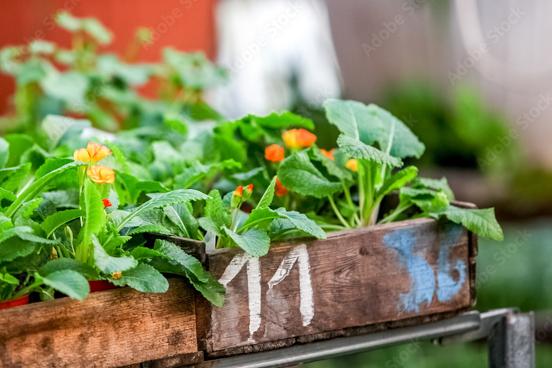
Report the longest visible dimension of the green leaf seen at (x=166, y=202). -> 88 mm end to end.
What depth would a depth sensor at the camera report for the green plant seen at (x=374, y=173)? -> 1009 mm from the camera.
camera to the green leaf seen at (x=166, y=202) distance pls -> 869 mm, roughly.
